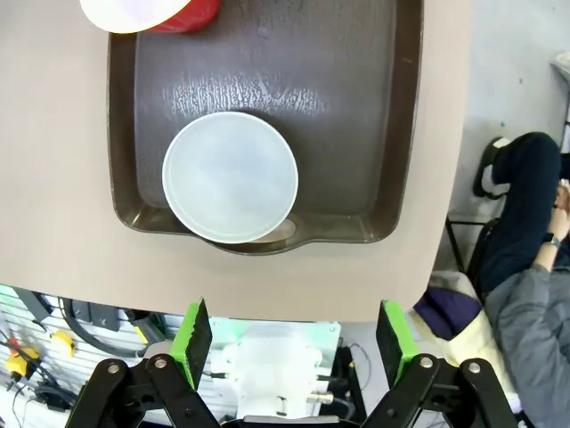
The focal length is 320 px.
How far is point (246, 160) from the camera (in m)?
0.296
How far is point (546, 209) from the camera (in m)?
0.724
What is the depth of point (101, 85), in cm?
27.2
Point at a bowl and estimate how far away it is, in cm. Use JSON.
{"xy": [230, 176], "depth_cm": 30.0}
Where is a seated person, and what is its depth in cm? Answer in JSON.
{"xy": [525, 259], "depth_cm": 75.0}
